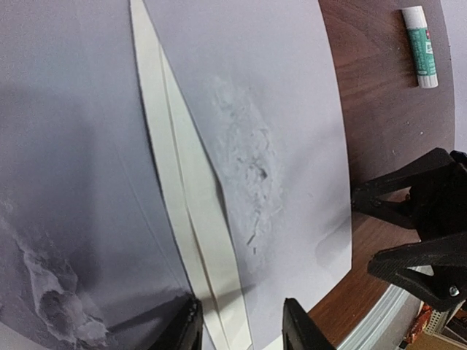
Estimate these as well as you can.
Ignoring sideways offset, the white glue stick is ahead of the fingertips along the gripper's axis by 6.2 inches.
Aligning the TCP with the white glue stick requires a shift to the right.
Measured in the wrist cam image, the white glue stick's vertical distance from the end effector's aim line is 5.6 inches up.
